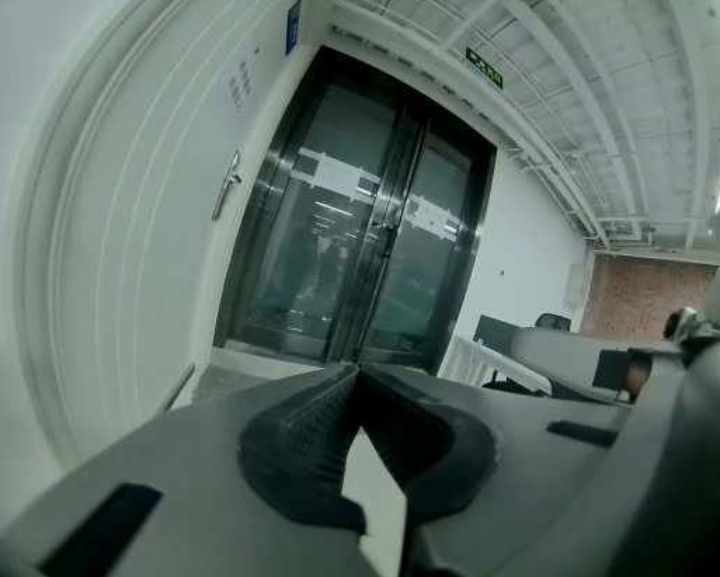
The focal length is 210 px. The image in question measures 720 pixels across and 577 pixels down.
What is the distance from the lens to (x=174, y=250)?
0.574 m

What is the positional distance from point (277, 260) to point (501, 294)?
216.8cm

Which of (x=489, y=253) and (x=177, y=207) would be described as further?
(x=489, y=253)

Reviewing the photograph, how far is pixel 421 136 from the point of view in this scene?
1.486m

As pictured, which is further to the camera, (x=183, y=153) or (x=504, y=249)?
(x=504, y=249)

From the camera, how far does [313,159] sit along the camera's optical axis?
132.3 cm

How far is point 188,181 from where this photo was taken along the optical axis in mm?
507

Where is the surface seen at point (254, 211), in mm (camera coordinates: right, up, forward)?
(-659, 471, 1177)

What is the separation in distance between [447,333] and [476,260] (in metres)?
0.728

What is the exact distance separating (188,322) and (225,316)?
1.302ft

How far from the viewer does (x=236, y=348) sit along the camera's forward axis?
1358mm

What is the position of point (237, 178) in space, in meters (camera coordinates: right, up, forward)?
(-0.539, 0.469, 0.771)

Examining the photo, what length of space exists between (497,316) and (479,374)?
0.638 meters

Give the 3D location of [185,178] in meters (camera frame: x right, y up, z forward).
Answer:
(-0.541, 0.324, 0.486)

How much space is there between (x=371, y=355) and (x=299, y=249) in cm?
104.8

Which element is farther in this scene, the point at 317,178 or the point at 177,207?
the point at 317,178

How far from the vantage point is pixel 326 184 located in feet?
4.557

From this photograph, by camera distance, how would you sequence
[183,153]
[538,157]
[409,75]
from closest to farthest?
1. [183,153]
2. [409,75]
3. [538,157]

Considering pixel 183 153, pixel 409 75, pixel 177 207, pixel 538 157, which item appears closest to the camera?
pixel 183 153

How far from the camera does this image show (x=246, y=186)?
0.944 meters

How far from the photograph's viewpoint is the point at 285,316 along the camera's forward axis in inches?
58.90

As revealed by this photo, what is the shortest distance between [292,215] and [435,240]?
3.969 feet

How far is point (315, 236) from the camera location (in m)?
1.444
